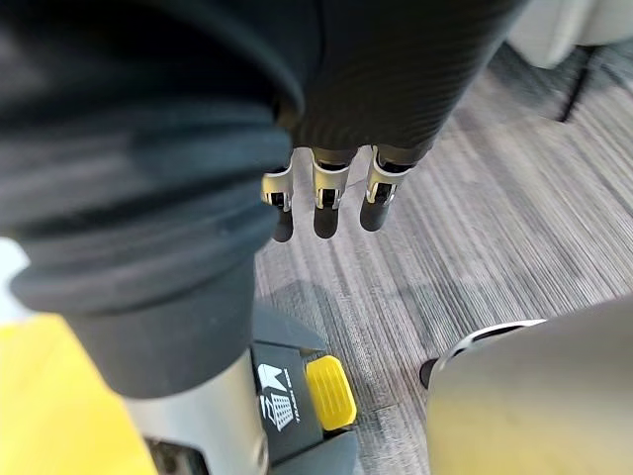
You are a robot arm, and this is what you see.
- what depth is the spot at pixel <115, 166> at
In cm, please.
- Roughly 4.1 cm from the viewpoint.
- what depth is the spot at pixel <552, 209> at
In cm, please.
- Roughly 55.3 cm from the viewpoint.
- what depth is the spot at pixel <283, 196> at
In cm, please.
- Roughly 14.5 cm from the viewpoint.
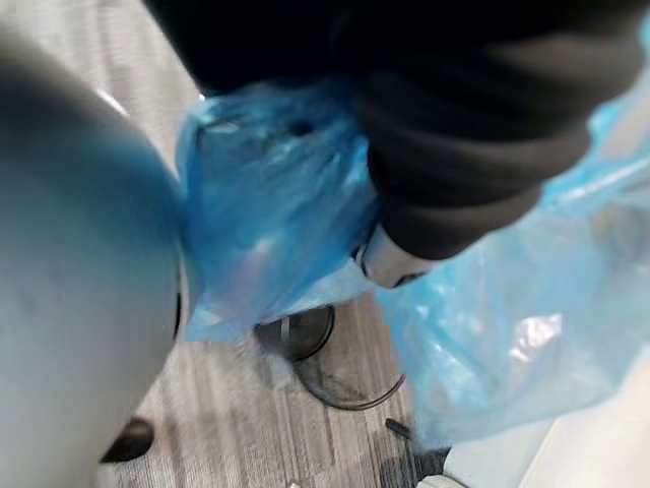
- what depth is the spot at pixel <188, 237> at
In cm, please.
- Roughly 10.4 cm from the viewpoint.
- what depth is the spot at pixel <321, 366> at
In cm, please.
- Roughly 64.3 cm from the viewpoint.
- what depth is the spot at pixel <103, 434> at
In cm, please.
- Roughly 8.6 cm from the viewpoint.
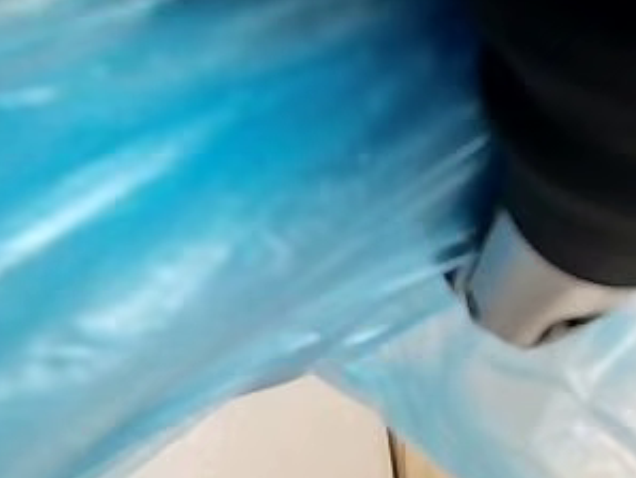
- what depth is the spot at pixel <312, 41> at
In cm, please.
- Roughly 7.9 cm from the viewpoint.
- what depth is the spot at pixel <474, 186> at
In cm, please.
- Roughly 8.6 cm from the viewpoint.
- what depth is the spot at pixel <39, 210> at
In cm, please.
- Roughly 8.7 cm from the viewpoint.
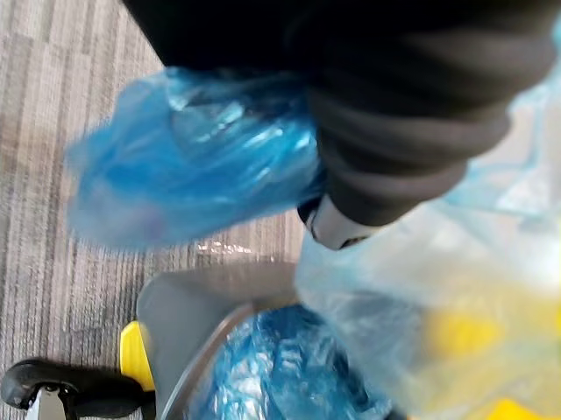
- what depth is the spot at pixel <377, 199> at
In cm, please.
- Roughly 6.8 cm from the viewpoint.
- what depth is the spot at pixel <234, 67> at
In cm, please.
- Roughly 7.9 cm from the viewpoint.
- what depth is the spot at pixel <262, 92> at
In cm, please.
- Roughly 7.9 cm from the viewpoint.
